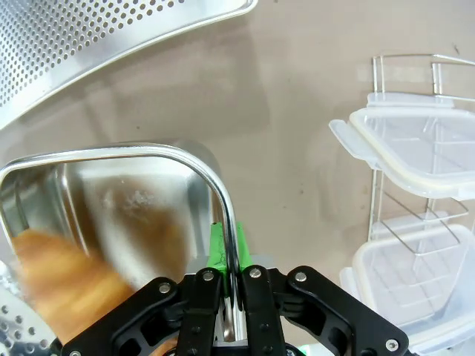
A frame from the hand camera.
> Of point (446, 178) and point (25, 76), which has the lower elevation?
Point (25, 76) is lower.
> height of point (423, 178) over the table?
Its height is 14.6 cm.
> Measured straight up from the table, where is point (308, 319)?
Its height is 21.0 cm.
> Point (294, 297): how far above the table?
It's 20.6 cm up.
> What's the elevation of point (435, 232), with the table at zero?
It's 2.1 cm up.
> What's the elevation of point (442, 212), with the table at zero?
Its height is 0.0 cm.
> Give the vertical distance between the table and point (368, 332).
Its height is 23.2 cm.
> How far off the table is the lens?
It's 28.1 cm up.
